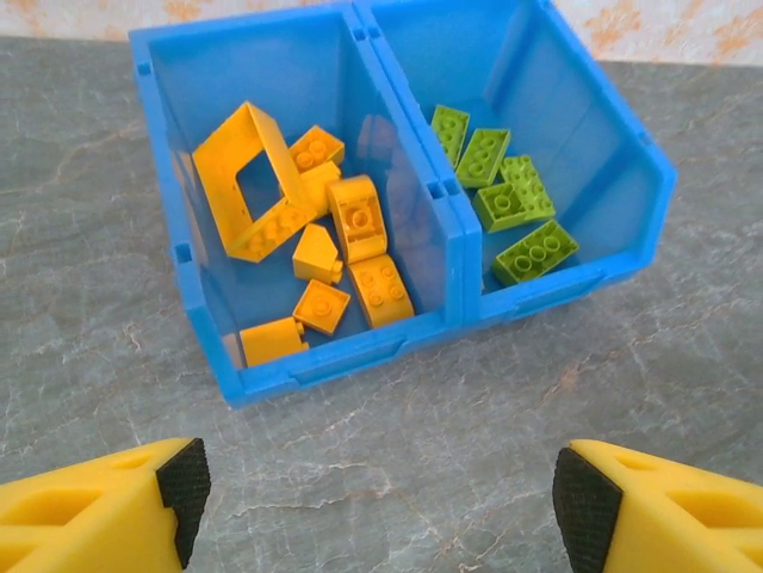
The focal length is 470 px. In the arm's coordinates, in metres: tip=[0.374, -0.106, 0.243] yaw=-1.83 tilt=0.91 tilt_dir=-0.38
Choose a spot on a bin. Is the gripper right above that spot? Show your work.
Bin: pixel (359, 340)
Spot straight below the gripper: (335, 496)
Offset right in the image ≈ 0.009 m
Offset up in the image ≈ 0.086 m
Image right, in the arm's axes = (cos(yaw), sin(yaw)) = (cos(-1.83), sin(-1.83)) = (-0.256, -0.967)
Image up, in the arm's axes = (-sin(yaw), cos(yaw)) = (0.967, -0.256)
Move = offset right · image right + offset up · image up = 0.009 · (-0.256, -0.967) + 0.086 · (0.967, -0.256) = (0.081, -0.031) m
Goal = tip + move = (0.374, -0.106) + (0.081, -0.031) = (0.455, -0.137) m
Length of the move = √(0.081² + (-0.031)²) = 0.087 m
Lined up (within 0.02 m)? 0.087 ≥ 0.02, so no
